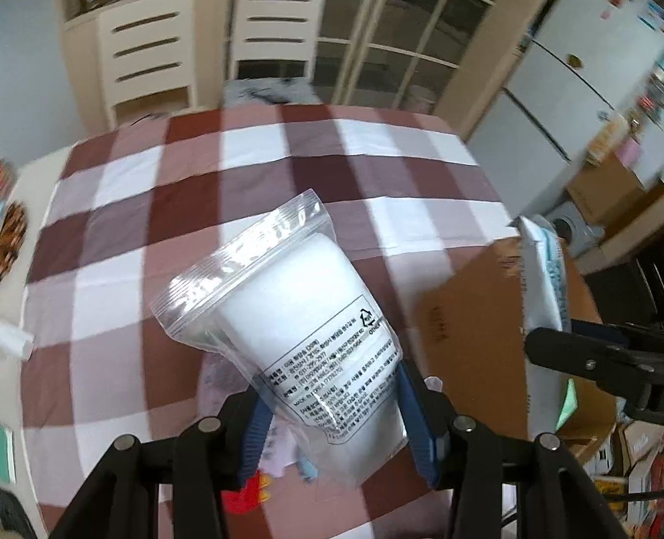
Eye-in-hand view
Point to a zip bag, then give the depth in cm. (Use "null" if it's out of view.)
Answer: [292, 334], 10.7 centimeters
Say the depth of point [170, 427].
Answer: Approx. 22.3 centimeters.
How much more distant from the viewpoint is point [124, 375] than point [311, 245]?
Answer: Approx. 11.2 centimeters.
Locate a cardboard box and estimate the distance from the camera (cm). (Use "null" if it's out of view.)
Answer: [482, 314], 23.3 centimeters
